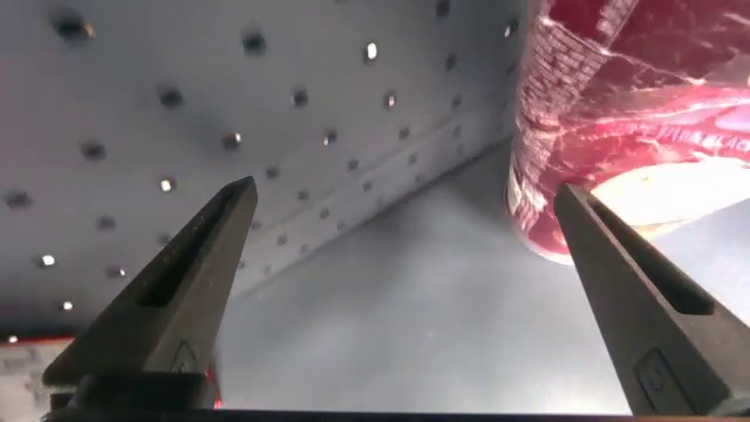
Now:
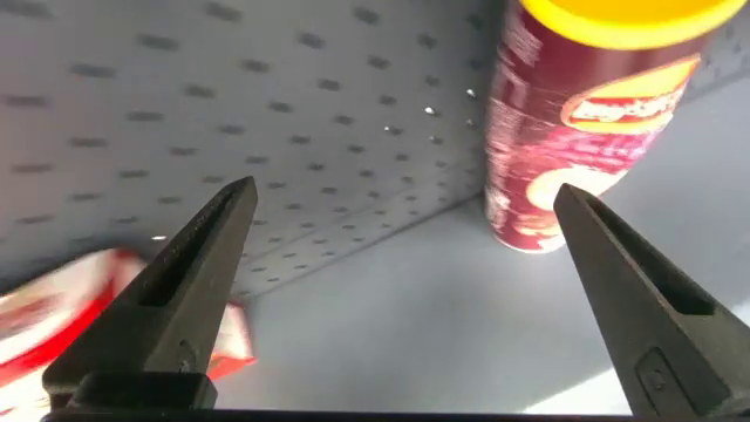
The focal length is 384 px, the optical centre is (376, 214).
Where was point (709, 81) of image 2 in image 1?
out of view
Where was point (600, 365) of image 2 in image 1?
hidden
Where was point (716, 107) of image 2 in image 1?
out of view
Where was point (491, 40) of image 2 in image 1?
out of view
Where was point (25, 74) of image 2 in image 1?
out of view
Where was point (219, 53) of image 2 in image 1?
out of view
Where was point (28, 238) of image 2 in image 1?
out of view
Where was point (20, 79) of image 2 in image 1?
out of view
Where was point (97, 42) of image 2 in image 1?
out of view
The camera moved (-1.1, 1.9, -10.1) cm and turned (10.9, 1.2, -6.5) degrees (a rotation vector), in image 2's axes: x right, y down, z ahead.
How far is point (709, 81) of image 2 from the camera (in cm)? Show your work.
Same point in image 1: out of view, so can't triangulate
Estimated depth ≈ 34.0 cm
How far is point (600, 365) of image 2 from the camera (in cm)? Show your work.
Same point in image 1: hidden, so can't triangulate
Estimated depth ≈ 25.5 cm
